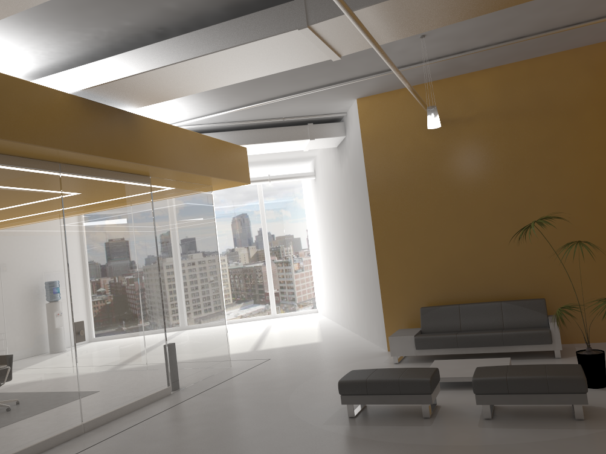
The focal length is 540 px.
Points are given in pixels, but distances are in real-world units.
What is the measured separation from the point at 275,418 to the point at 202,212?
14.1 feet

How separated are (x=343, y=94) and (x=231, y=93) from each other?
78.2 inches

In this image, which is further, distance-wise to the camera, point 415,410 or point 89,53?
point 89,53

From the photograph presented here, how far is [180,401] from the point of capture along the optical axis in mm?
7454

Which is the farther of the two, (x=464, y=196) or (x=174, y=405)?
(x=464, y=196)

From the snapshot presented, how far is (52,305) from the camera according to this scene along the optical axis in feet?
20.4

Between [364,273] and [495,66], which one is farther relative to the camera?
[364,273]

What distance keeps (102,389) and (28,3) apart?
4543 millimetres

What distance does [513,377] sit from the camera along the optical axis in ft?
16.8

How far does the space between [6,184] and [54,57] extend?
1.67m

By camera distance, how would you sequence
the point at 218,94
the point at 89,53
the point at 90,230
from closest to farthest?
the point at 89,53 < the point at 90,230 < the point at 218,94

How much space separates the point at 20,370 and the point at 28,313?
2.01ft

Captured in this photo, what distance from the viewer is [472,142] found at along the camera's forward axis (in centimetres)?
882

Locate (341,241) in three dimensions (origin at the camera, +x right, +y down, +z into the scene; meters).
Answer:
(0.89, 0.34, 12.28)

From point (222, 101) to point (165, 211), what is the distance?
2055 millimetres

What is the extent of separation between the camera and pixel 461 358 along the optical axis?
26.6 ft

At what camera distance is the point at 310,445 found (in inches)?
200

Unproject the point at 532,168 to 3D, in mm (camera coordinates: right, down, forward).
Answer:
(3624, -920, 8461)

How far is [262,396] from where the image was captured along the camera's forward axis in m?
7.19

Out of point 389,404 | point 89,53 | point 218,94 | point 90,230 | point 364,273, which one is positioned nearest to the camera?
point 389,404

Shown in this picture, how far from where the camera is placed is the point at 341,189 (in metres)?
11.7

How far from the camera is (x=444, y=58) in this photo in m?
7.91

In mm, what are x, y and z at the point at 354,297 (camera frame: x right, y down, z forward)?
(1109, 1534, 11573)
